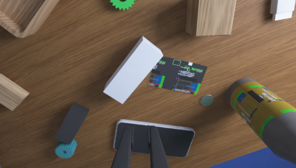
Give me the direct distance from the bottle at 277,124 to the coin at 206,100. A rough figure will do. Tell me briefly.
approx 116 millimeters
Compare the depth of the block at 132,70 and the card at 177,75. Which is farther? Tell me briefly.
Probably the card.
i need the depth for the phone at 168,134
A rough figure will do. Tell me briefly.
Somewhere near 333 millimeters.
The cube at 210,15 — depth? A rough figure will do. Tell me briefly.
Estimated at 210 millimeters.
